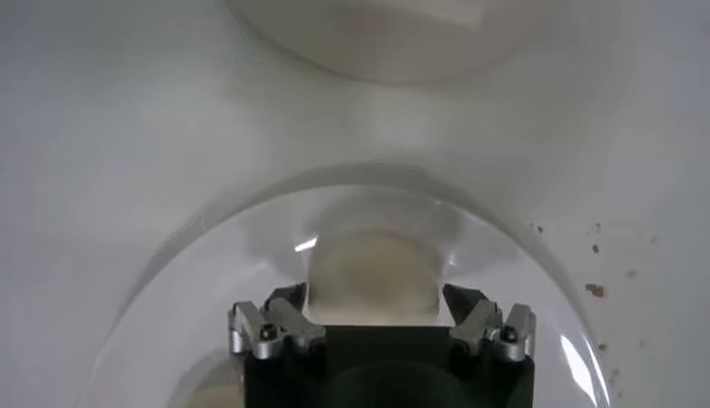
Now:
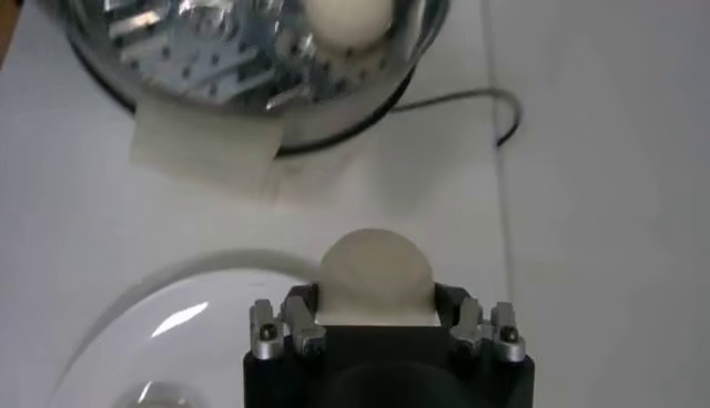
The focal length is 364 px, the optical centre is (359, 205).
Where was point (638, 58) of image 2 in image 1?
out of view
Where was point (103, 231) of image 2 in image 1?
[164, 127]
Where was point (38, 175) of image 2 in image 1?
[76, 45]
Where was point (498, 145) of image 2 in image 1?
out of view
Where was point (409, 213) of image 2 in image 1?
[614, 122]
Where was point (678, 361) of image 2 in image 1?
out of view
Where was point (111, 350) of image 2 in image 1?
[176, 301]
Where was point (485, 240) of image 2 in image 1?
out of view
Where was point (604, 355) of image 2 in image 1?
out of view
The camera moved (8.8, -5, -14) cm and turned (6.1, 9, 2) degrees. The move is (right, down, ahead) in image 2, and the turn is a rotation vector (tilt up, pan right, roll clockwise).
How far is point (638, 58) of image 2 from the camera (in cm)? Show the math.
Same point in image 1: out of view, so can't triangulate
Depth: about 63.6 cm
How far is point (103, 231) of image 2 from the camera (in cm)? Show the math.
Same point in image 1: (164, 127)
Lens distortion: small
Corrected for the turn = (164, 127) rotated by (-6.1, -9, -2) degrees = (85, 169)
Disparity in y = 169 - 231 = -62 px
Pixels from centre = 169 - 205 = -36 px
Depth = (focal length * move down - pixels from centre * move ahead) / disparity = (364 * (-5) - (-36) * (-14)) / (-62) = (-1820 - 504) / (-62) = -2324 / (-62) = 37.5 cm
